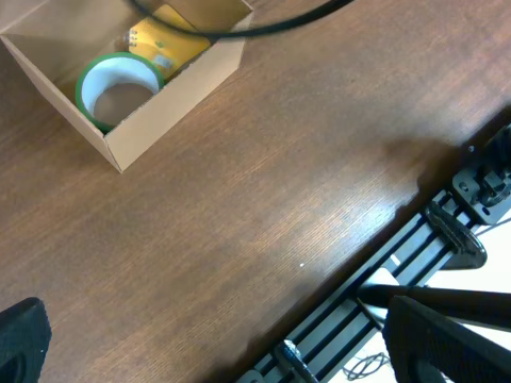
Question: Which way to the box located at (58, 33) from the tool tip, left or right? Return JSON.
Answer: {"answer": "left"}

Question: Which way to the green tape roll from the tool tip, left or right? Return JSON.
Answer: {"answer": "left"}

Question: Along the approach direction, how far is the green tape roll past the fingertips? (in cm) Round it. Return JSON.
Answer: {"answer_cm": 32}

